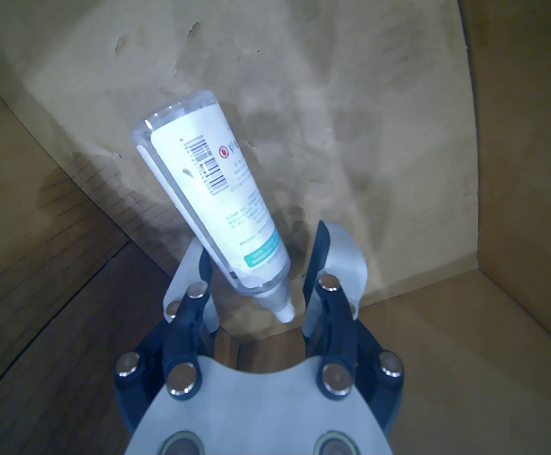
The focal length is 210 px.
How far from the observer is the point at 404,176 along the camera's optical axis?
0.114 metres

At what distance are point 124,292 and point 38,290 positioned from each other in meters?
0.043

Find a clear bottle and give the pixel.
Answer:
(215,185)

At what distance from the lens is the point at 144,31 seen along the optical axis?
8.4 cm

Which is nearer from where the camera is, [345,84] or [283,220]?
[345,84]

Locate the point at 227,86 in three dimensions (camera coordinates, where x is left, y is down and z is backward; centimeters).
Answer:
(2.0, -6.8, -9.5)

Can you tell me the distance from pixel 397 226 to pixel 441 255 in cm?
4.7

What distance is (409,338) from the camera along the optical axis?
140mm

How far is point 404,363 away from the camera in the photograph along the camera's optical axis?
0.130 metres

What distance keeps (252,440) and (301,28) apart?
141 mm

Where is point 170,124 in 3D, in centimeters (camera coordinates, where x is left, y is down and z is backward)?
(3.4, -3.6, -7.0)

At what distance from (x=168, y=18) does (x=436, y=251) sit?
20.4 centimetres

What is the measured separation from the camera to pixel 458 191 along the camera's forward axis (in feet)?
0.384

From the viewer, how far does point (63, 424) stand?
7.7 cm

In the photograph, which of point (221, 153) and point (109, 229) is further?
point (109, 229)

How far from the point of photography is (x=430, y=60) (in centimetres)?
8.4

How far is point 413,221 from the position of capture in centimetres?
13.0

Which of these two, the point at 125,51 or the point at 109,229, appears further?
the point at 109,229
